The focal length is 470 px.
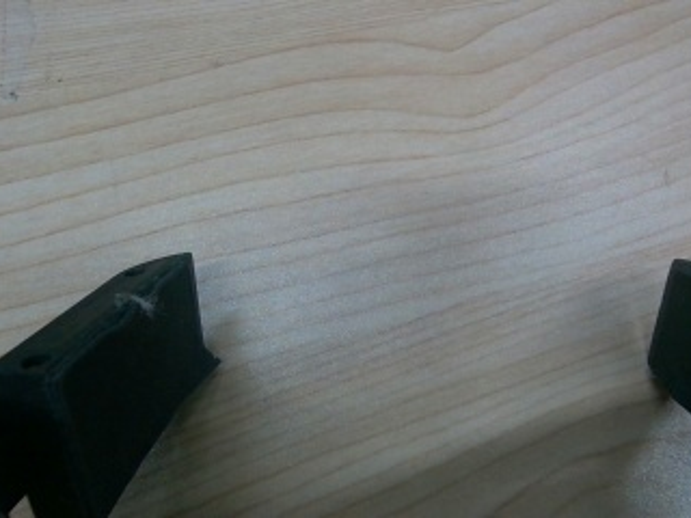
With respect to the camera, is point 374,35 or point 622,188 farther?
point 374,35

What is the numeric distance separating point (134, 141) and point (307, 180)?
0.047 meters

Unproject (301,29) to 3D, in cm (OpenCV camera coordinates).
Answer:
(-1.3, -6.8, 13.9)

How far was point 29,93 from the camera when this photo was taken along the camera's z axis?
0.134m

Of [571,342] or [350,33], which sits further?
[350,33]

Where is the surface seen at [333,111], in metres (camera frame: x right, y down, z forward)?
(-0.003, -0.039, 0.125)

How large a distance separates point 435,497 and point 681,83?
0.127 m

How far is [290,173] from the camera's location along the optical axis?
11.8 cm

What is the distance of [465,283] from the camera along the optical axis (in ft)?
0.337

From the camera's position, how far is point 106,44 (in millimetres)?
141

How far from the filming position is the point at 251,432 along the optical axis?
0.093 m

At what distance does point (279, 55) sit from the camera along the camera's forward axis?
135 mm

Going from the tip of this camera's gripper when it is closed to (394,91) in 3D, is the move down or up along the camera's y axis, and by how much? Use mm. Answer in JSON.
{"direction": "up", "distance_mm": 53}

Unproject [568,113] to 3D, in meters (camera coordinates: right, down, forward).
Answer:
(0.060, -0.039, 0.121)

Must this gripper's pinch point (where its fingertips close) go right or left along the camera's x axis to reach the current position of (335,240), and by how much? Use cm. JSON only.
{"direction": "left", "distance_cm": 2.1}

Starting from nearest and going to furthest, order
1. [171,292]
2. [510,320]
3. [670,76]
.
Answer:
[171,292]
[510,320]
[670,76]

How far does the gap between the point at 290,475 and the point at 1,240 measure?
86 mm

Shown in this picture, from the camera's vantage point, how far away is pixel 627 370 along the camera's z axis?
9.2 centimetres

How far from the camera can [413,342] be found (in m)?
0.098

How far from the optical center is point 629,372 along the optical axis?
92mm

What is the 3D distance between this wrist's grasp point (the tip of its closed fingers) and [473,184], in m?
0.029

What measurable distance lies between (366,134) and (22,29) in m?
0.109

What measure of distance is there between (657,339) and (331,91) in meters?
0.099

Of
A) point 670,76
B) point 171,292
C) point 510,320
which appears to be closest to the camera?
point 171,292

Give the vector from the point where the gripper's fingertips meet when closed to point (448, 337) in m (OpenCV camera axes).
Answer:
(0.003, 0.009, -0.015)

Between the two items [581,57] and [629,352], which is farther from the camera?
[581,57]
